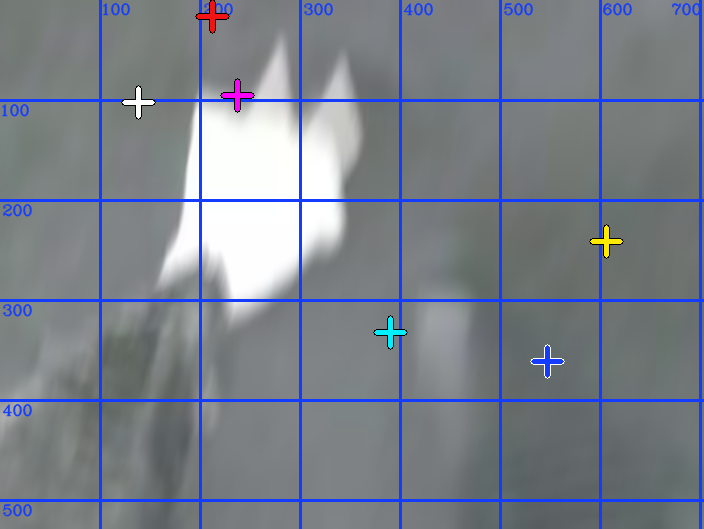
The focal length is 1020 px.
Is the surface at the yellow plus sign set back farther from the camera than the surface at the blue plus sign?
Yep.
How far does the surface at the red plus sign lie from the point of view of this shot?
18.0 centimetres.
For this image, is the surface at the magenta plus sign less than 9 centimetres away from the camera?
Nope.
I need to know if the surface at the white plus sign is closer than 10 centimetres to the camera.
Nope.
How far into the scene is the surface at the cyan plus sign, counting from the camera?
20.0 centimetres.
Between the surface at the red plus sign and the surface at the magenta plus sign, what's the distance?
1.5 centimetres.
